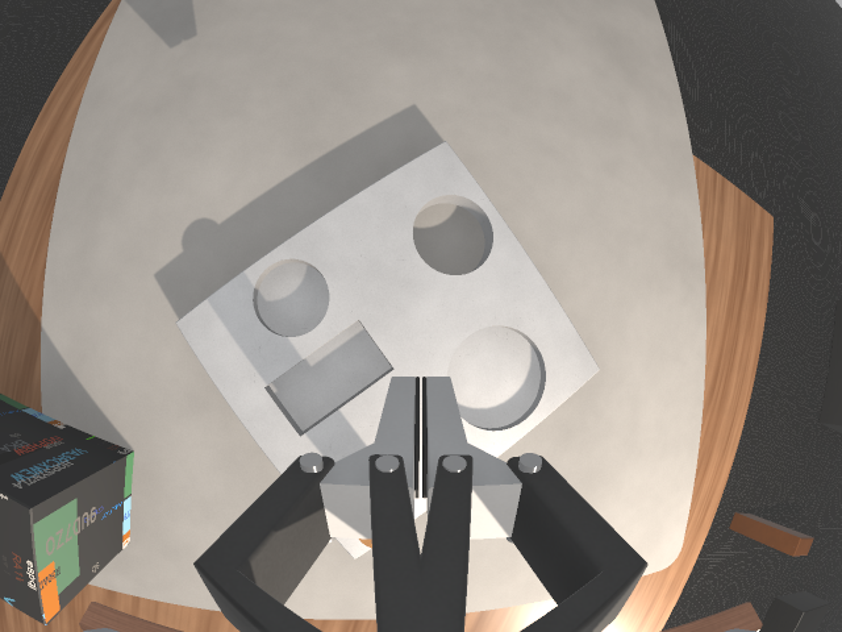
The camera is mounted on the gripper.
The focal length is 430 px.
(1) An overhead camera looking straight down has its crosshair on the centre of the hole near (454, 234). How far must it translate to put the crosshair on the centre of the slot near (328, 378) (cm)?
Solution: 9.2
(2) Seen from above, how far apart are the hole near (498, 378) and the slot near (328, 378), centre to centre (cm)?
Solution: 8.2
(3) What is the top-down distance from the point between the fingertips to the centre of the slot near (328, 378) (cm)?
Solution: 3.0
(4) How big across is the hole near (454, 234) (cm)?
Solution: 4.1
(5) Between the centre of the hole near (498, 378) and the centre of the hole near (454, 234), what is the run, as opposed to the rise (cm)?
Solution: 7.4
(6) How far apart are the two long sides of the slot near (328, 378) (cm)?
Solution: 2.8
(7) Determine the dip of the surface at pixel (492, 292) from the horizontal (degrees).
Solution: 0
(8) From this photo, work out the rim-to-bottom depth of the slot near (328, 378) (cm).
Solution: 1.1
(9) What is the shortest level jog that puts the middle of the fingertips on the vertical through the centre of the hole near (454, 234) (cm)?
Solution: 7.5
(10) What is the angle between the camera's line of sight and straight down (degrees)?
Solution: 10
